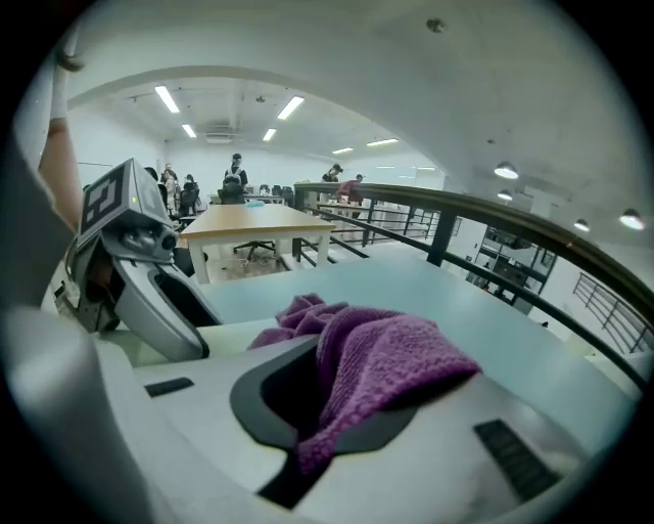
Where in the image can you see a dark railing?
(482, 217)

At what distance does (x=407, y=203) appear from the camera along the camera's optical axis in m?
0.658

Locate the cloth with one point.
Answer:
(384, 352)

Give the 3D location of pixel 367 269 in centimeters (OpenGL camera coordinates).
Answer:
(11.4, -2.9, -41.2)

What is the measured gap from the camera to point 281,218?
995 mm

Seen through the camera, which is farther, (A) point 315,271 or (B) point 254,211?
(B) point 254,211

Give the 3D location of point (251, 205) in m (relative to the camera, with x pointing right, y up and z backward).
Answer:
(-0.767, 0.562, -1.477)

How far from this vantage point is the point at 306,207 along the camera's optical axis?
1.667 m

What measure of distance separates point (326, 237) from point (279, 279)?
69.3 cm

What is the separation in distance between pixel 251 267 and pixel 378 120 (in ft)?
9.080

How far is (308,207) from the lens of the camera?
168.0cm

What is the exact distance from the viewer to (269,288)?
289 millimetres

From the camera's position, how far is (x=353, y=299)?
29.2 centimetres

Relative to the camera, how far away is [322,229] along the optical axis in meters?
0.935

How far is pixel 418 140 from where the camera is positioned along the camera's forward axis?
85.64 inches

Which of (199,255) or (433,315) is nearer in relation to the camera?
(433,315)

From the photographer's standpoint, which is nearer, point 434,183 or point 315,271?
point 315,271

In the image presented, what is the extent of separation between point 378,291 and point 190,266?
1126 millimetres

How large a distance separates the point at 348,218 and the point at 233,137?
6.087 metres
